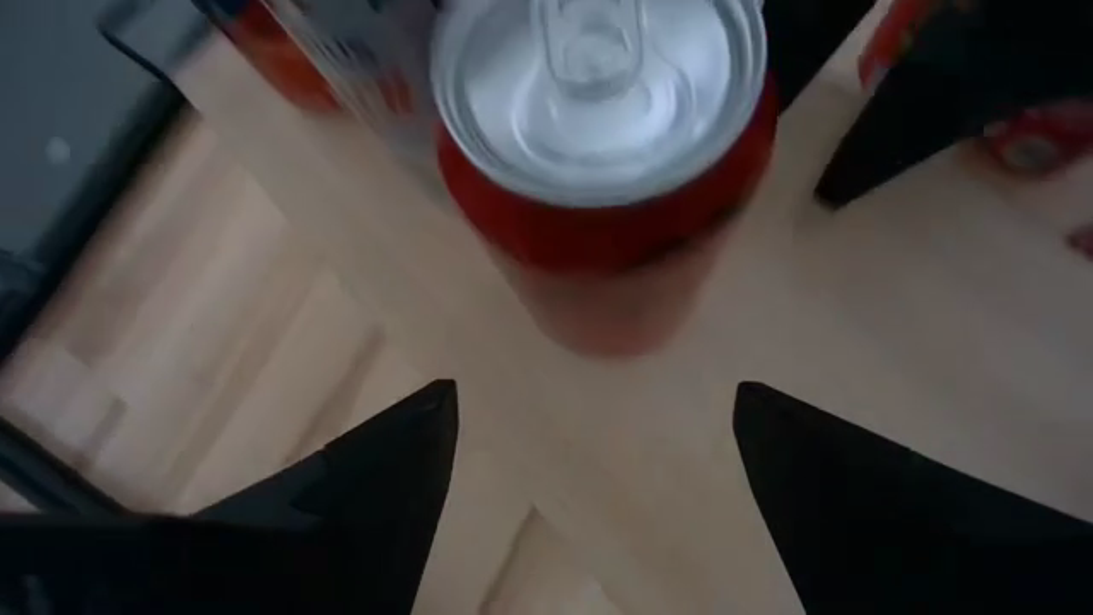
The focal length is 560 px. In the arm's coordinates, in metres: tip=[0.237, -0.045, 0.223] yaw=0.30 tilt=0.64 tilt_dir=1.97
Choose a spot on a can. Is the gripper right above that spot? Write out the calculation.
Can: at (605, 94)
Going straight down, the gripper lands at: (599, 437)
Error right in the image ≈ 0.002 m
Error up in the image ≈ 0.046 m
Image right, in the arm's axes = (cos(yaw), sin(yaw)) = (cos(0.30), sin(0.30)) = (0.955, 0.296)
Image up, in the arm's axes = (-sin(yaw), cos(yaw)) = (-0.296, 0.955)
Move = error right × image right + error up × image up = 0.002 × (0.955, 0.296) + 0.046 × (-0.296, 0.955) = (-0.012, 0.045) m
New position = tip + move = (0.237, -0.045) + (-0.012, 0.045) = (0.225, 0.000) m
Distance to move = √((-0.012)² + 0.045²) = 0.047 m
Lined up (within 0.02 m)? 0.047 ≥ 0.02, so no
